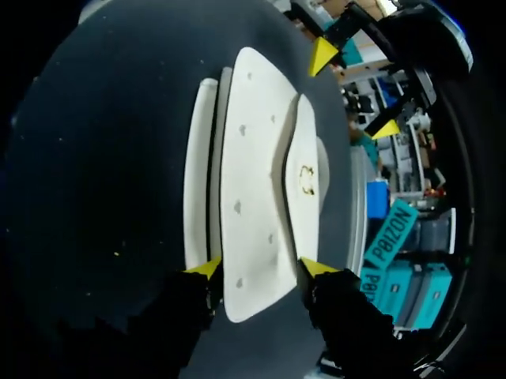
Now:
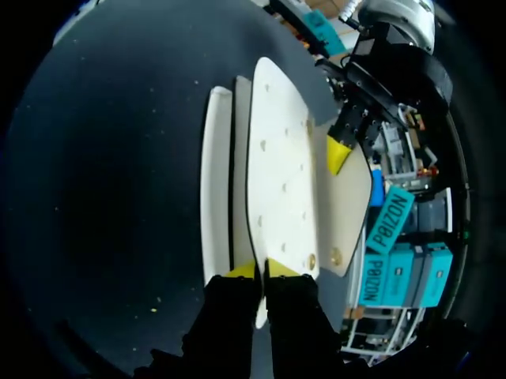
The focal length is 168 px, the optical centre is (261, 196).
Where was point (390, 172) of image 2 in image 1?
[397, 190]
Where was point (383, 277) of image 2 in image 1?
[378, 293]
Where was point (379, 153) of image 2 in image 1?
[388, 170]
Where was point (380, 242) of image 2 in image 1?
[379, 255]
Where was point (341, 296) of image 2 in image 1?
hidden
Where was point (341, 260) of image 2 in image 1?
moved
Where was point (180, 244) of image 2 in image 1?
[157, 192]
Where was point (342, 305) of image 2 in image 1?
hidden
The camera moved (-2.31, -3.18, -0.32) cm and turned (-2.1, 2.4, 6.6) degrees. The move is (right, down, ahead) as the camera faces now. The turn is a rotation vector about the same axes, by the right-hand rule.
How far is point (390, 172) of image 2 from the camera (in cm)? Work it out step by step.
Same point in image 1: (397, 190)
Lens distortion: too large to triangulate
Depth ≈ 195.2 cm
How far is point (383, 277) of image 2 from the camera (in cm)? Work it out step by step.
Same point in image 1: (378, 293)
Lens distortion: too large to triangulate
Depth ≈ 68.2 cm
